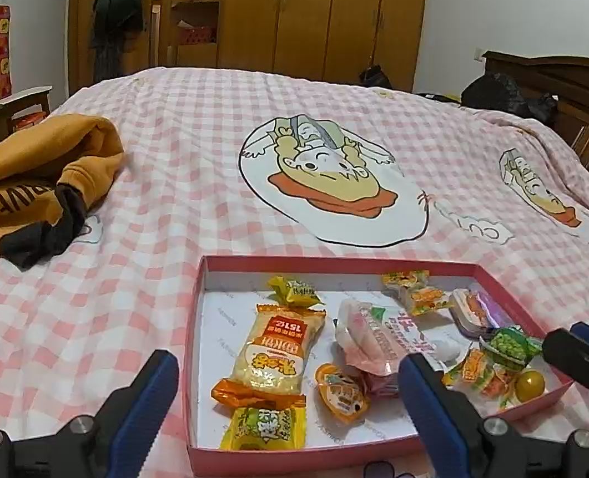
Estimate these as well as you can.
shallow pink tray in view - Yes
depth to the long yellow-orange packet at pixel [273, 353] - 19.4 cm
